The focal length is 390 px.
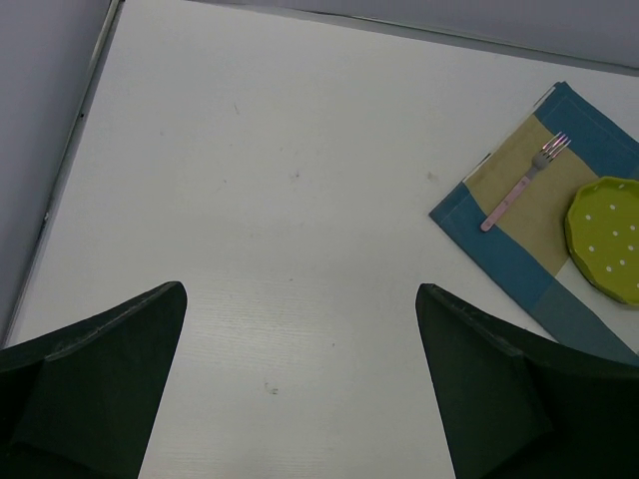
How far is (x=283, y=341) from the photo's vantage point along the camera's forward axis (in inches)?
17.85

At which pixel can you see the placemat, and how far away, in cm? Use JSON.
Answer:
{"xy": [490, 225], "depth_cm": 53.0}

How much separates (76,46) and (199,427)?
1.743ft

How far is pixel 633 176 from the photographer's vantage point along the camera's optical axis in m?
0.592

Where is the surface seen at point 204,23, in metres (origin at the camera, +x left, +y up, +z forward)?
(0.171, 0.343, 0.594)

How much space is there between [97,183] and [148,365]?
45.1cm

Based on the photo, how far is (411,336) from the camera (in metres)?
0.473

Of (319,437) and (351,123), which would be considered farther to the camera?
(351,123)

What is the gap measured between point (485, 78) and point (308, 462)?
24.16 inches

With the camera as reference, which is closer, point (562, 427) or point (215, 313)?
point (562, 427)

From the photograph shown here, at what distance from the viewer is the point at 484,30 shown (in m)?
0.660

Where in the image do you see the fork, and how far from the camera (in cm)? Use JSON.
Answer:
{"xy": [524, 182], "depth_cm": 56.2}

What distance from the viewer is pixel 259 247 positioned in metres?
0.486

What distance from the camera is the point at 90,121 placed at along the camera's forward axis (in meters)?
0.516

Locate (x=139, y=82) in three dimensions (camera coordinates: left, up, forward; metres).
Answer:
(0.248, 0.231, 0.545)

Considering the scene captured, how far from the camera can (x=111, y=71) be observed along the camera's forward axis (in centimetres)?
54.6

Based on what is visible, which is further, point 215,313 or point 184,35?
point 184,35

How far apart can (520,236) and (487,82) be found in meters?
0.265

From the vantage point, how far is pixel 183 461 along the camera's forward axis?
0.402m
